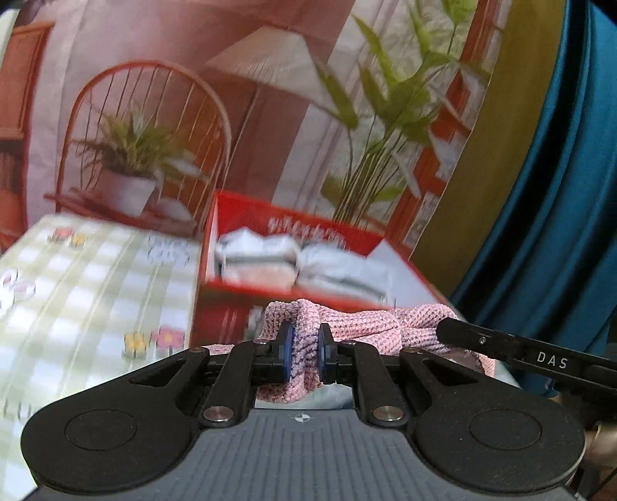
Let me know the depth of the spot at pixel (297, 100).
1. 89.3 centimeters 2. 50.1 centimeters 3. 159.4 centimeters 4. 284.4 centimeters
2. 50.1 centimeters
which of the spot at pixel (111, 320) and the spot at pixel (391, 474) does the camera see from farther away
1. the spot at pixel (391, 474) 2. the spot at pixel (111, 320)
2. the spot at pixel (111, 320)
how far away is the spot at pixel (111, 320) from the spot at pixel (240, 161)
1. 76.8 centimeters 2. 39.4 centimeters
2. 39.4 centimeters
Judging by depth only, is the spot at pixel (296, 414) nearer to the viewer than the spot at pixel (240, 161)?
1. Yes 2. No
1. Yes
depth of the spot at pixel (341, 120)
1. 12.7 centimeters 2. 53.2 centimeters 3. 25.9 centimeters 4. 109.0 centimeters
2. 53.2 centimeters
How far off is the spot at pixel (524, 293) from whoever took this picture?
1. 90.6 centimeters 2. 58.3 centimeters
2. 58.3 centimeters
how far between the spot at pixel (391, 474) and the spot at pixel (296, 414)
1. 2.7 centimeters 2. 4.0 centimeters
1. 2.7 centimeters
